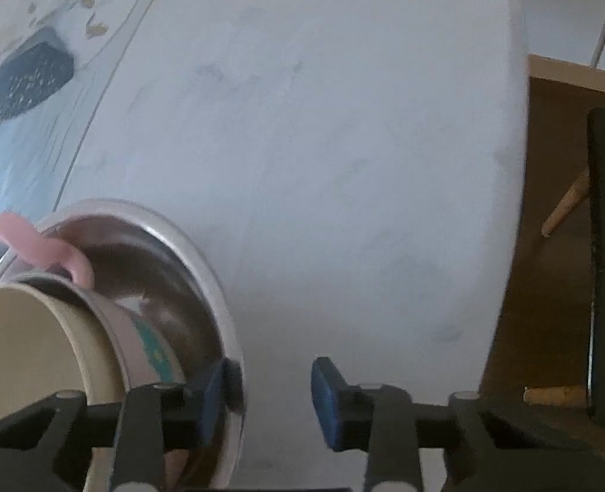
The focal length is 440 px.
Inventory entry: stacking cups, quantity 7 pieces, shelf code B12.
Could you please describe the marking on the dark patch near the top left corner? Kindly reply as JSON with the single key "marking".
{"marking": "light speckles"}
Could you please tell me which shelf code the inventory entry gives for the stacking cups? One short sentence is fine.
The shelf code given is B12.
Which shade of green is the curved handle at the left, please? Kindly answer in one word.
Pink.
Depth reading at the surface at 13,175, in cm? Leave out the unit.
32.3
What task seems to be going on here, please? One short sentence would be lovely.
The gripper seems to be grasping the rim of a metal bowl that has cups in it.
